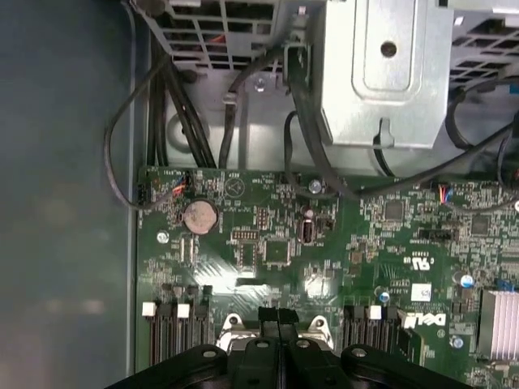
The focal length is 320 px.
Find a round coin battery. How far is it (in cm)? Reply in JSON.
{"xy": [201, 216], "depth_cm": 19.9}
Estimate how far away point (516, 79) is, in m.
0.19
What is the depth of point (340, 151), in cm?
21.7
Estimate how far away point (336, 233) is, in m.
0.21
